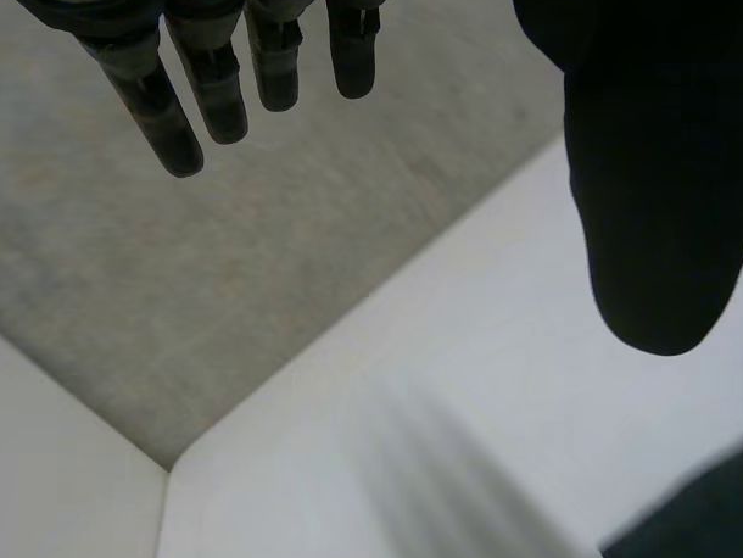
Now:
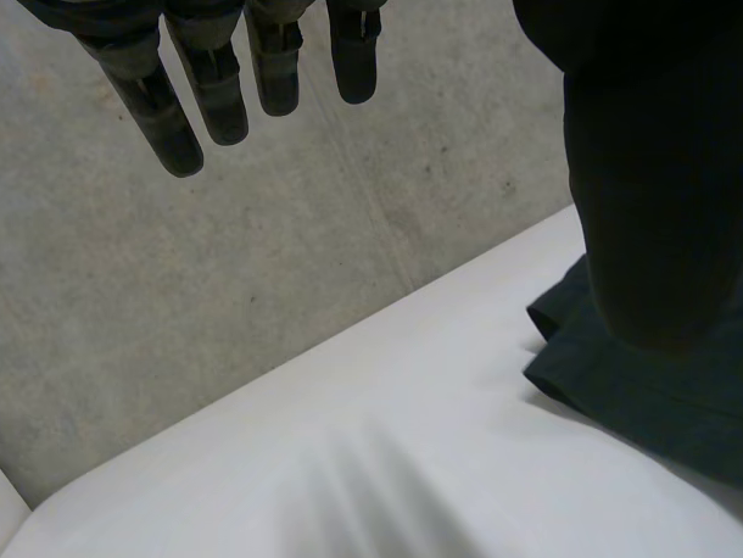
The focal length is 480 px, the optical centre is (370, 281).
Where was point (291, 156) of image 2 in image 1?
[314, 129]
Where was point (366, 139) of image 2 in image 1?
[379, 97]
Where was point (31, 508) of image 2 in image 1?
[167, 470]
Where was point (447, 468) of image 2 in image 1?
[518, 404]
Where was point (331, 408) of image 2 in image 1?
[403, 359]
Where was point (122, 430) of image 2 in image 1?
[220, 398]
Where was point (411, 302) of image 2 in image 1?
[446, 244]
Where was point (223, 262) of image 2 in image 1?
[273, 241]
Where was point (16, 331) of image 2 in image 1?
[114, 336]
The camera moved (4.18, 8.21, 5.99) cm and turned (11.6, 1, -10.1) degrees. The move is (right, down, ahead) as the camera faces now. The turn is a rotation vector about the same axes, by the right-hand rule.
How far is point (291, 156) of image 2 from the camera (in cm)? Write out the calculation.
Same point in image 1: (314, 129)
Lens distortion: small
Corrected for the turn = (314, 129) rotated by (-11.6, -1, 10.1) degrees = (326, 222)
Disparity in y = 222 - 156 = 66 px
Pixels from centre = 222 - 281 = -59 px
Depth = (focal length * move down - pixels from centre * move ahead) / disparity = (480 * 8.21 - (-59) * 5.99) / 66 = (3940.8 - (-353.41)) / 66 = 4294.21 / 66 = 65.1 cm
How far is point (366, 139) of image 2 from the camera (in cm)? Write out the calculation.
Same point in image 1: (379, 97)
Lens distortion: small
Corrected for the turn = (379, 97) rotated by (-11.6, -1, 10.1) degrees = (393, 205)
Disparity in y = 205 - 139 = 66 px
Pixels from centre = 205 - 281 = -76 px
Depth = (focal length * move down - pixels from centre * move ahead) / disparity = (480 * 8.21 - (-76) * 5.99) / 66 = (3940.8 - (-455.24)) / 66 = 4396.04 / 66 = 66.6 cm
